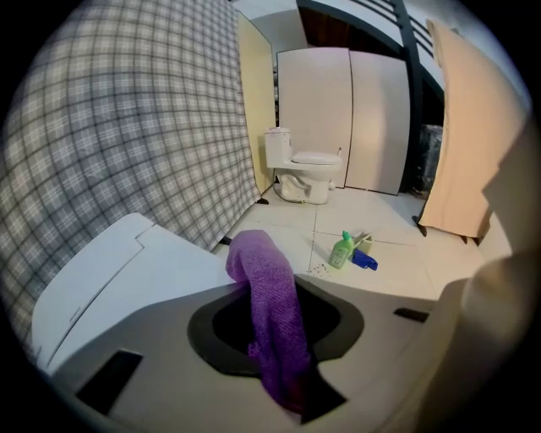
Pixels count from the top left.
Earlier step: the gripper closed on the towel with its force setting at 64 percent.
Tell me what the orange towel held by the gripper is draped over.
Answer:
The towel at the gripper is purple, not orange.
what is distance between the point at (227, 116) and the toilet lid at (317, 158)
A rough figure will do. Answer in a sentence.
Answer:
It comes to 71 cm.
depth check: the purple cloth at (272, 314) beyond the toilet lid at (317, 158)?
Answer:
no
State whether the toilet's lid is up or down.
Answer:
Down
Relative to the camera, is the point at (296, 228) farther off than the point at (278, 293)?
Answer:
yes
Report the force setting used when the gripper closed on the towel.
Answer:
The force setting was 64 percent.
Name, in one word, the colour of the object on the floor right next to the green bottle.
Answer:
Blue
